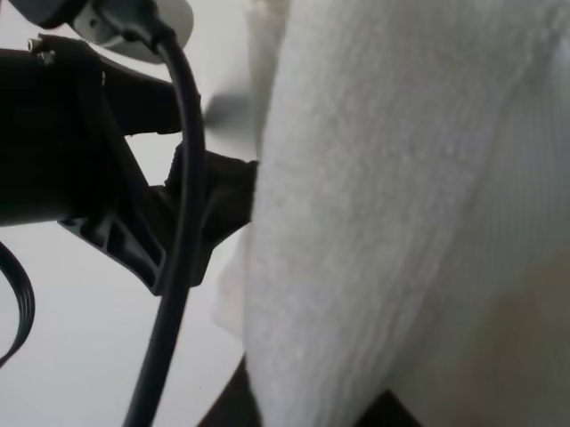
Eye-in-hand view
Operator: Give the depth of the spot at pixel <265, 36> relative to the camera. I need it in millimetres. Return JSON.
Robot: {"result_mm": 261}
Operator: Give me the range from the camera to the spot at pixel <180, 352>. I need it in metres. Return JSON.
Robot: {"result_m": 0.316}
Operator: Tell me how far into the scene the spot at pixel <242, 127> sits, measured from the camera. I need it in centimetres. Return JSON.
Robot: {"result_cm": 27.5}
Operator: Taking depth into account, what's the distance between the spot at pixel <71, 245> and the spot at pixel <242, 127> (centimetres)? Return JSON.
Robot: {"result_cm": 19.2}
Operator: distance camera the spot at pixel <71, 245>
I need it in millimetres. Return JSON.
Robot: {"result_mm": 395}
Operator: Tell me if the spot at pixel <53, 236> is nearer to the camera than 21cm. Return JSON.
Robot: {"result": false}
